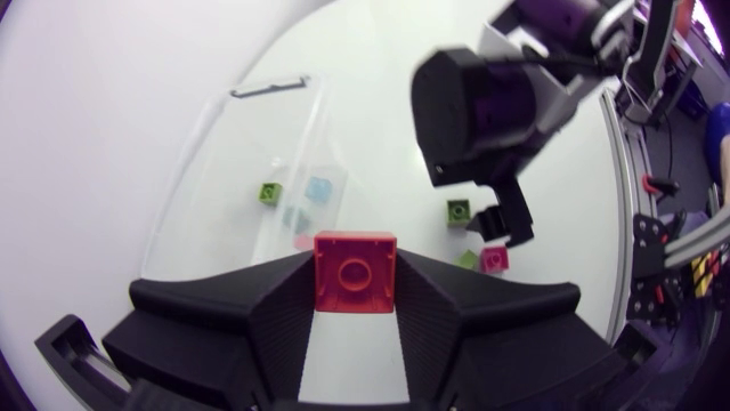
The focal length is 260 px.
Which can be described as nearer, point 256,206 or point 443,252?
point 443,252

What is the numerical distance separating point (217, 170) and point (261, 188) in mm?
95

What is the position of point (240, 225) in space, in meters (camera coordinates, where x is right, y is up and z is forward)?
(-0.173, -0.059, 0.361)

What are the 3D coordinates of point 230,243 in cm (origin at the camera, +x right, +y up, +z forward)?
(-18.1, -8.5, 34.4)

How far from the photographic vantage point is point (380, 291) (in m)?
0.10

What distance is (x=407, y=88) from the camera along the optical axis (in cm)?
45.5

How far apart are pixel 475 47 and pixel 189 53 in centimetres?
65.9

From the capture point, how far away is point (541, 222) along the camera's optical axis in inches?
11.48

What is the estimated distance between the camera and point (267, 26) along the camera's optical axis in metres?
0.67

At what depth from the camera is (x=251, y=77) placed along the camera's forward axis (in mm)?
624

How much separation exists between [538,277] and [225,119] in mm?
486

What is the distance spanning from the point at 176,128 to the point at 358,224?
0.48 metres

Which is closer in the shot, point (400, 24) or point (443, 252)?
point (443, 252)

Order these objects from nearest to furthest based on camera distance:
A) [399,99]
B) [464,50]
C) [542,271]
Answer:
[464,50], [542,271], [399,99]

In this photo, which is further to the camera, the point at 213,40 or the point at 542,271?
the point at 213,40

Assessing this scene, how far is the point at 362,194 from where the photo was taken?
0.38 meters

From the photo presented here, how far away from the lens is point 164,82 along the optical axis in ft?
1.41

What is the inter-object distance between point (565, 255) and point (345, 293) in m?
0.34

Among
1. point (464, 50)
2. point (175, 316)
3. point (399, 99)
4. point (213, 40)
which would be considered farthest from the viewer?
point (213, 40)

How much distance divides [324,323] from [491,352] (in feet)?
1.07

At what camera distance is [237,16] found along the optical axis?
55.4 centimetres

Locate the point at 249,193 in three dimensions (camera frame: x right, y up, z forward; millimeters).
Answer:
(-164, -12, 381)

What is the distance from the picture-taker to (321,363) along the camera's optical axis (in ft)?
0.95
